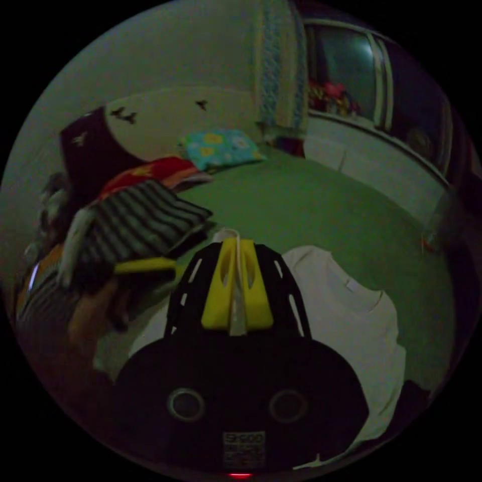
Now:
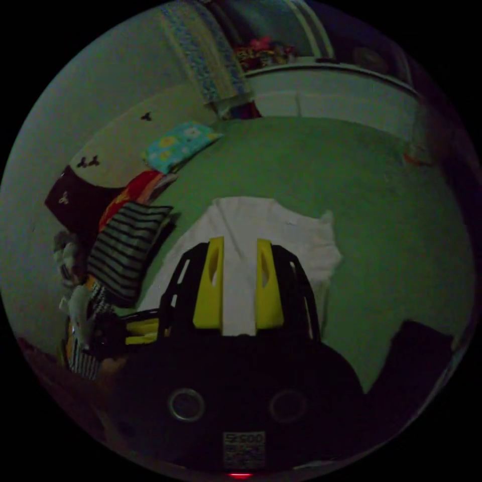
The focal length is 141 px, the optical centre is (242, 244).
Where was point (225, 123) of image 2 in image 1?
[268, 148]
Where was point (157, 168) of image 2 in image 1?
[193, 161]
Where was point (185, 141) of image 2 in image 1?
[230, 148]
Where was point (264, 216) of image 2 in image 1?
[318, 269]
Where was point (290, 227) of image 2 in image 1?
[342, 289]
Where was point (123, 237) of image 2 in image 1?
[135, 222]
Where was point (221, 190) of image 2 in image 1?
[268, 218]
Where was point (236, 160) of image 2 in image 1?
[283, 192]
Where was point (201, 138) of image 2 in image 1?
[246, 152]
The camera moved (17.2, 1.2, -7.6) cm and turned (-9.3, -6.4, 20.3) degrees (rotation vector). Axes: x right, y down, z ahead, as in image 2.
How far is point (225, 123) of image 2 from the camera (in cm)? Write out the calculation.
Match in image 1: (268, 148)
Lens distortion: too large to triangulate
Depth by eye ~ 113.0 cm
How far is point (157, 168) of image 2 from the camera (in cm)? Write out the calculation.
Match in image 1: (193, 161)
Lens distortion: too large to triangulate
Depth by eye ~ 75.6 cm
